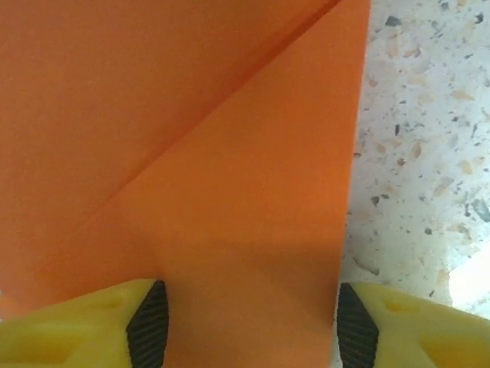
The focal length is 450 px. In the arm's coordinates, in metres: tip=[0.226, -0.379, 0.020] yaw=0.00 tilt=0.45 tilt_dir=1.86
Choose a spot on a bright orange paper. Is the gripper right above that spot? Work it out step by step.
Bright orange paper: pixel (123, 45)
Where the gripper would land: (257, 289)
Error right in the picture ≈ -0.030 m
Error up in the picture ≈ 0.055 m
Picture right, in the arm's axes = (cos(yaw), sin(yaw)) = (cos(0.00), sin(0.00)) = (1.000, 0.000)
Picture up, in the arm's axes = (-sin(yaw), cos(yaw)) = (0.000, 1.000)
Move = error right × picture right + error up × picture up = -0.030 × (1.000, 0.000) + 0.055 × (0.000, 1.000) = (-0.030, 0.055) m
Goal = tip + move = (0.226, -0.379) + (-0.030, 0.055) = (0.196, -0.324) m
Distance to move = √((-0.030)² + 0.055²) = 0.063 m
Lined up (within 0.02 m)? 0.063 ≥ 0.02, so no
